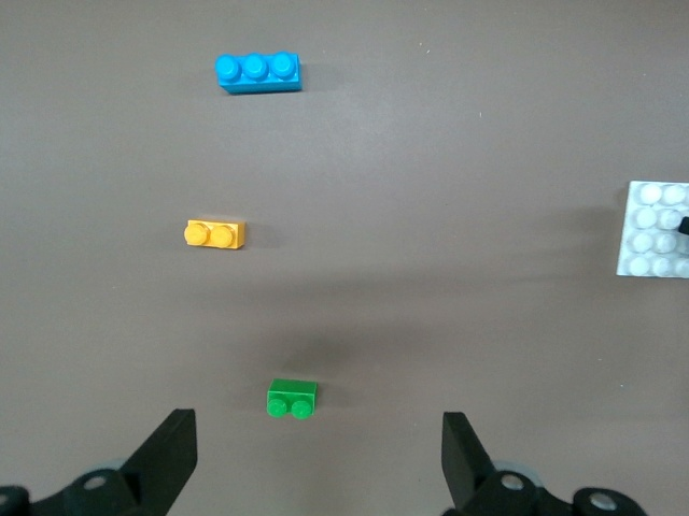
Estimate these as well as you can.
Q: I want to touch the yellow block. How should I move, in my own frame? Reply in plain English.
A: Approximately 6.4 inches left, 2.6 inches up and 13.8 inches forward.
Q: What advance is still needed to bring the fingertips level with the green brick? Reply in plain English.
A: Looks like 15.1 inches.
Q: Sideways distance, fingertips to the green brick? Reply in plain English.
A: 2.5 inches left.
